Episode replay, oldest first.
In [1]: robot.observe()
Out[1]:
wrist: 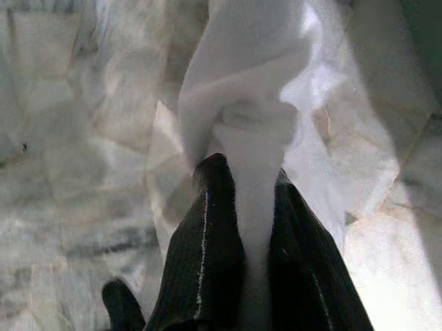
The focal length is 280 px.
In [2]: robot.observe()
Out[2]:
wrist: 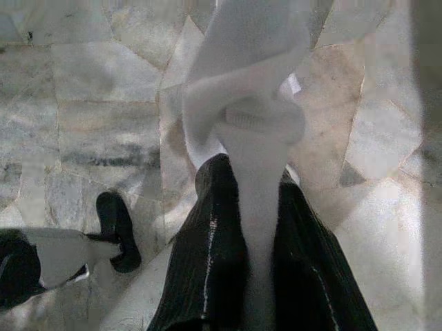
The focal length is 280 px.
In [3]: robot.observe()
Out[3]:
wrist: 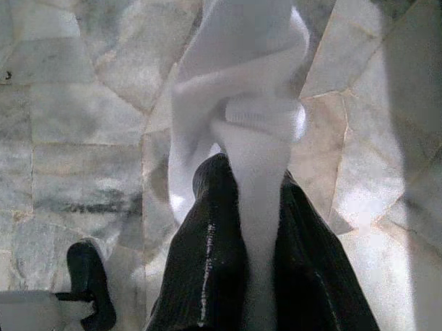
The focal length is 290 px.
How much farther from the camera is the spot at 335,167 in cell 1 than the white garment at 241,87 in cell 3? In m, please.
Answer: 0.562
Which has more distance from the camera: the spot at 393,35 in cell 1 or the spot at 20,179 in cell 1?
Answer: spot at 20,179 in cell 1
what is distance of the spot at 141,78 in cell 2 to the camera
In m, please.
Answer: 0.695
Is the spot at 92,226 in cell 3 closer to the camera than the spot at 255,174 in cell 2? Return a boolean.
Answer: false
